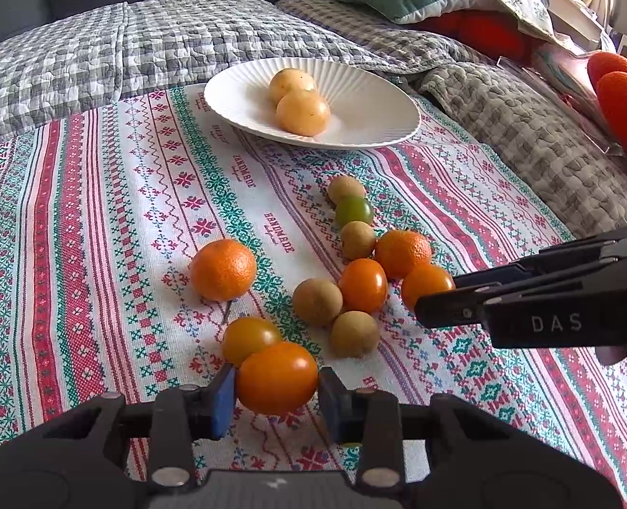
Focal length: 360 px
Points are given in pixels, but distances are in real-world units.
Operator: Measure the straight-line distance from the spot at pixel (73, 339) to the spot at pixel (430, 363).
Robot: about 21.3 cm
Operator: Measure the straight-line distance from the spot at pixel (200, 83) to the spot at pixel (95, 201).
Robot: about 21.9 cm
Operator: Measure the straight-line distance from the spot at pixel (518, 413) to the spot at pixel (373, 29).
Robot: about 62.0 cm
Operator: How far is the spot at pixel (518, 413) from me, looking through this camera?
Robot: about 18.0 cm
